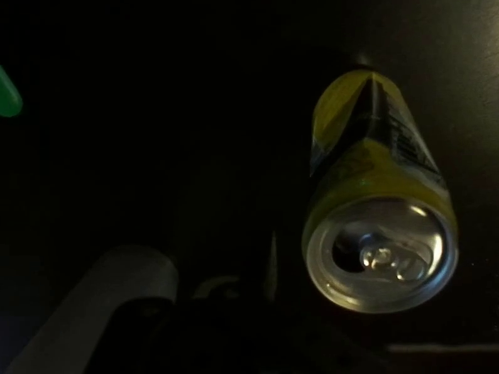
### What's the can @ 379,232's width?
about 52 mm

